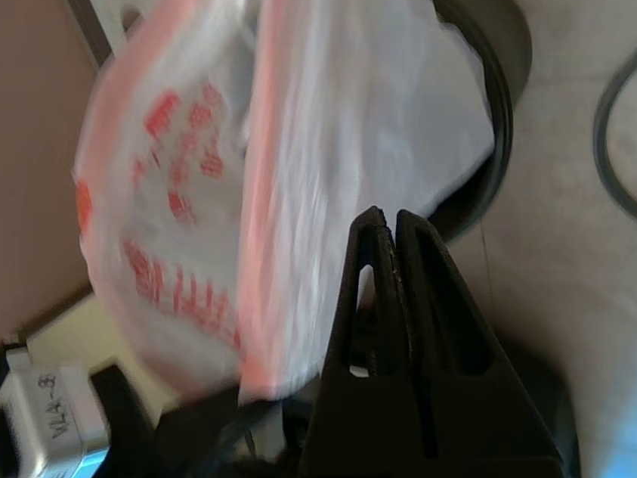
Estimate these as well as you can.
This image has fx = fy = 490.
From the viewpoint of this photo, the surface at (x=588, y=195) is 59 centimetres away.
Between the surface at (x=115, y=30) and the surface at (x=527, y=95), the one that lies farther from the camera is the surface at (x=115, y=30).
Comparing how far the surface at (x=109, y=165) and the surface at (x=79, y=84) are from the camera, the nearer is the surface at (x=109, y=165).
